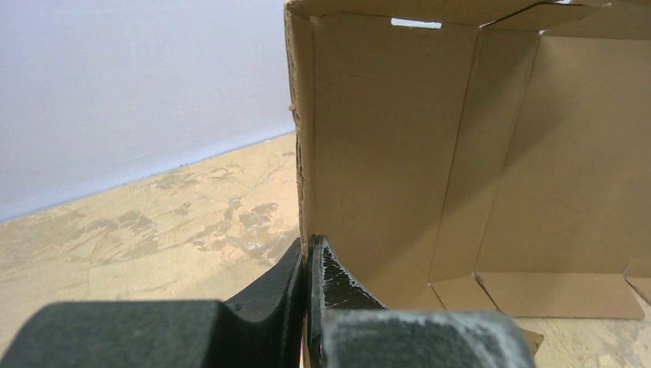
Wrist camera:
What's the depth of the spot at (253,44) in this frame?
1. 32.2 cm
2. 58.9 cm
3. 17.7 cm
2. 58.9 cm

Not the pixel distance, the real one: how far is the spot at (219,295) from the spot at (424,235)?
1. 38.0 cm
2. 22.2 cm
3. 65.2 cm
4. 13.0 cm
2. 22.2 cm

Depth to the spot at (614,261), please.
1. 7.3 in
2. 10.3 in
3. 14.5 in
3. 14.5 in

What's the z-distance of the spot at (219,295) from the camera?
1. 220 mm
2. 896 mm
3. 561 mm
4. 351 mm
4. 351 mm

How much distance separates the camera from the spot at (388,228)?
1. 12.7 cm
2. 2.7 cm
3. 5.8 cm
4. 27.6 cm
4. 27.6 cm

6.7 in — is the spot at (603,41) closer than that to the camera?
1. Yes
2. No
2. No

